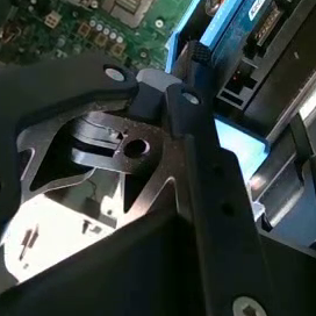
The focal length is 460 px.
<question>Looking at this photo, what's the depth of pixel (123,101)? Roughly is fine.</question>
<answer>4 in</answer>
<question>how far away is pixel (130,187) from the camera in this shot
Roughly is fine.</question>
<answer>5 in</answer>
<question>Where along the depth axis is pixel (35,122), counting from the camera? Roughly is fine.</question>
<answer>3 in</answer>
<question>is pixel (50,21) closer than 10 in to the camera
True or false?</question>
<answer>false</answer>
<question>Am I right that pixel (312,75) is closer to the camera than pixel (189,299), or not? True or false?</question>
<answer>false</answer>
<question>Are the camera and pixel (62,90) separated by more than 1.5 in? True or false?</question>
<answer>true</answer>
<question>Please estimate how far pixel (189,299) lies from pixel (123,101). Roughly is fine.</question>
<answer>2 in</answer>
